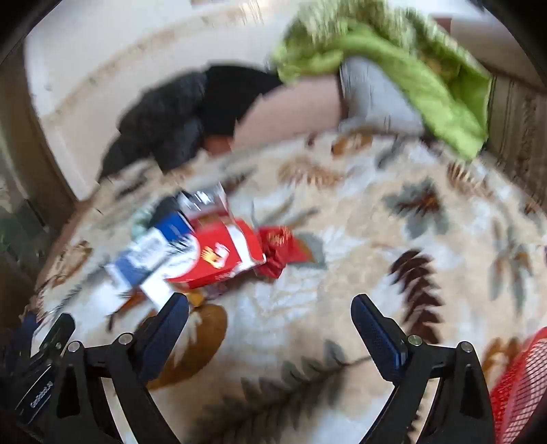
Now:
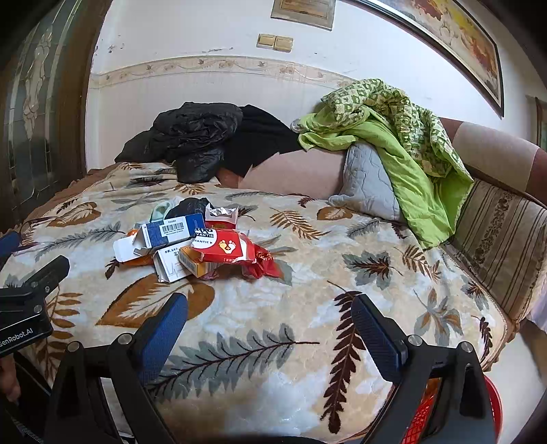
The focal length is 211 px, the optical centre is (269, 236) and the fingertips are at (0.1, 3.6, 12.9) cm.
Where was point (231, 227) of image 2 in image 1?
[222, 217]
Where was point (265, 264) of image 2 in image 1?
[281, 252]
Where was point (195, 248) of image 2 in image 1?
[171, 279]
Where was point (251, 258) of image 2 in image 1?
[258, 257]
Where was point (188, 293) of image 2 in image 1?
[195, 326]
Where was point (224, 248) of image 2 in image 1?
[212, 260]
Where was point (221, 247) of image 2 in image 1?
[207, 261]
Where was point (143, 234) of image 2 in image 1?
[116, 276]
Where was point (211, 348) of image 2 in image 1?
[239, 402]
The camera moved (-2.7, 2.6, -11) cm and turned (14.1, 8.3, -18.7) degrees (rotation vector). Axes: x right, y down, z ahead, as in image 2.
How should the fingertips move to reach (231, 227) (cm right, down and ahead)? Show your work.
Match in image 1: (222, 217)
Lens distortion: small
Corrected for the turn = (222, 217) rotated by (-14.1, -8.3, 18.7) degrees = (190, 249)
Shift in x = 190 - 231 = -41 px
Pixels from centre = 190 - 269 = -79 px
Depth = (focal length * move right - pixels from centre * move ahead) / shift = (211 * (-2.7) - (-79) * (-11)) / (-41) = (-569.7 - 869) / (-41) = -1438.7 / (-41) = 35.1 cm
Right of the camera: about -6.5 cm
Down from the camera: about -1.4 cm
Offset = (right, down, depth) - fingertips = (-6.5, -1.4, 35.1) - (0.1, 3.6, 12.9) = (-6.6, -5.0, 22.2) cm
Between the fingers? no
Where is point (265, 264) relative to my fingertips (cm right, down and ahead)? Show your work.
Match in image 1: (281, 252)
Lens distortion: small
Corrected for the turn = (281, 252) rotated by (-14.1, -8.3, 18.7) degrees = (236, 304)
Shift in y = 304 - 264 = 40 px
Pixels from centre = 304 - 236 = 68 px
Depth = (focal length * move down - pixels from centre * move ahead) / shift = (211 * 2.6 - 68 * (-11)) / 40 = (548.6 - (-748)) / 40 = 1296.6 / 40 = 32.4 cm
Right of the camera: about -0.7 cm
Down from the camera: about 4.5 cm
Offset = (right, down, depth) - fingertips = (-0.7, 4.5, 32.4) - (0.1, 3.6, 12.9) = (-0.8, 0.9, 19.5) cm
Between the fingers? no
